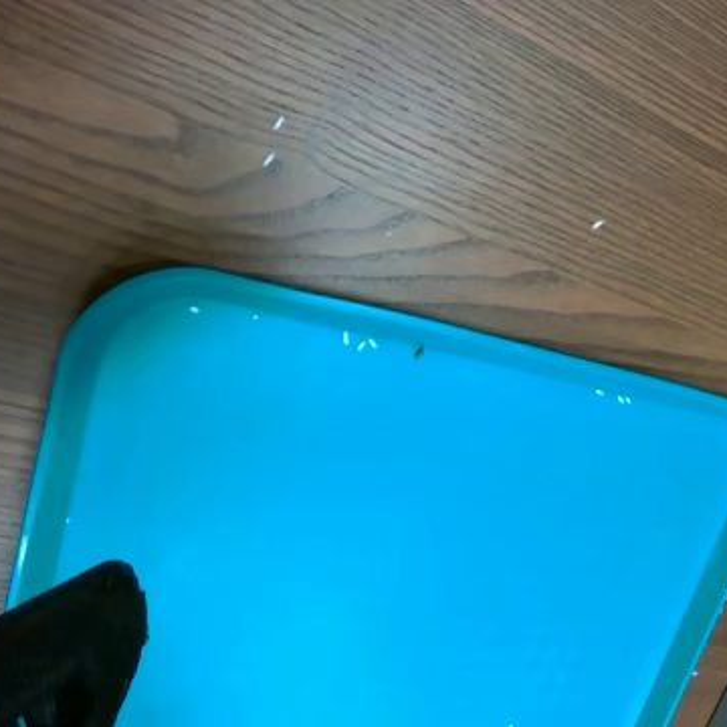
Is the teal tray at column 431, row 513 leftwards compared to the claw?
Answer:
yes
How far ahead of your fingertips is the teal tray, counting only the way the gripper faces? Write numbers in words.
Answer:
twenty centimetres
